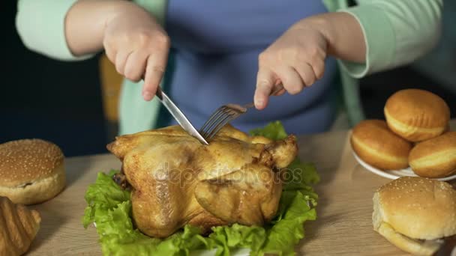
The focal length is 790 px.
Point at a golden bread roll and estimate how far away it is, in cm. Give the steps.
Pixel: (416, 114)
Edges: (384, 109), (449, 119)
Size in the image = sqrt((449 - 384)^2 + (119 - 109)^2) = 66 px
Actual size: about 9.4 cm
Depth = focal length * actual size / size in the image = 790 * 9.4 / 66 = 112.5 cm
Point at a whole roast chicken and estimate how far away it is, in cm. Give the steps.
Pixel: (202, 178)
Edges: (127, 180), (280, 177)
Size in the image = sqrt((280 - 127)^2 + (180 - 177)^2) = 153 px
Actual size: about 19.0 cm
Depth = focal length * actual size / size in the image = 790 * 19.0 / 153 = 98.1 cm
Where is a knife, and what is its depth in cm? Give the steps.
Pixel: (179, 115)
Edges: (157, 87), (205, 144)
Size in the image = sqrt((205 - 157)^2 + (144 - 87)^2) = 75 px
Actual size: about 9.8 cm
Depth = focal length * actual size / size in the image = 790 * 9.8 / 75 = 103.2 cm
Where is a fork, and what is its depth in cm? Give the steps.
Pixel: (226, 117)
Edges: (199, 132), (282, 86)
Size in the image = sqrt((282 - 199)^2 + (132 - 86)^2) = 95 px
Actual size: about 12.3 cm
Depth = focal length * actual size / size in the image = 790 * 12.3 / 95 = 102.3 cm
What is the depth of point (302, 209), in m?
1.02
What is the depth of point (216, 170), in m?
0.99
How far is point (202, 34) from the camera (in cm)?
133.1
